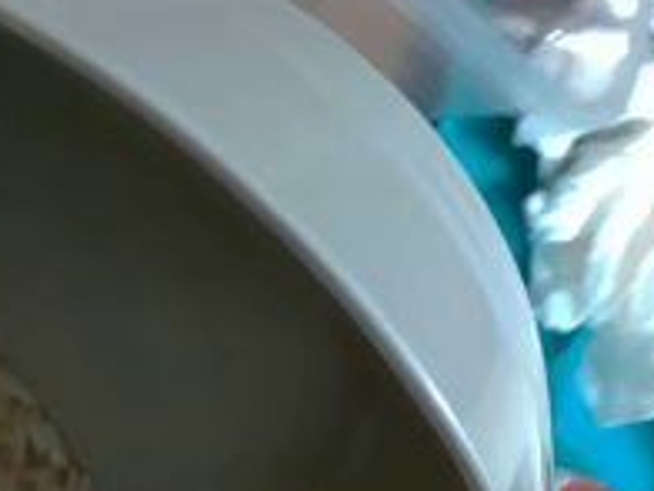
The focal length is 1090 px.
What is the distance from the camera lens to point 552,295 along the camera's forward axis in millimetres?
330

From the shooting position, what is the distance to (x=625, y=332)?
0.323 m

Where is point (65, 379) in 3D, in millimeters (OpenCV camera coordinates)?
(-27, 14, 124)

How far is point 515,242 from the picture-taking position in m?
0.335

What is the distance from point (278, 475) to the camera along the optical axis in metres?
0.119

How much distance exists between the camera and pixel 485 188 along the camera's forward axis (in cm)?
32.7

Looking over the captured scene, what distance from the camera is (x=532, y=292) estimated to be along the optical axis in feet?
1.108

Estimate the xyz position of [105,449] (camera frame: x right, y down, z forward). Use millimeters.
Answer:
(-23, 22, 126)

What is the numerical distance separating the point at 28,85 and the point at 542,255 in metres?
0.247

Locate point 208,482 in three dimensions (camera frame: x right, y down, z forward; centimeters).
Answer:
(-1.2, 2.5, 12.2)

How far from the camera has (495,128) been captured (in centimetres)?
32.9

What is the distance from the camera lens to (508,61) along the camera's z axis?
0.618 feet

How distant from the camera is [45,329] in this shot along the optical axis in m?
0.122
